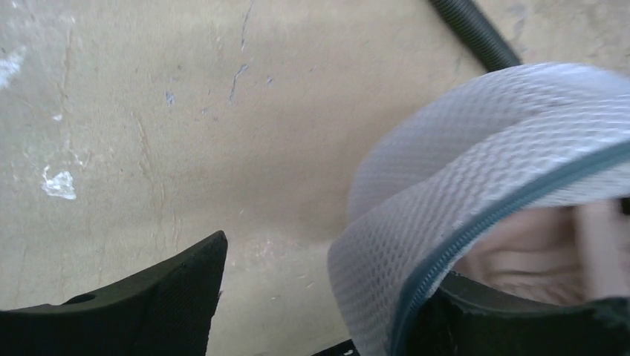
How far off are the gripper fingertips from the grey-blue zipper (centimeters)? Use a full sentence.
The distance from the fingertips to the grey-blue zipper is 10.7 centimetres.

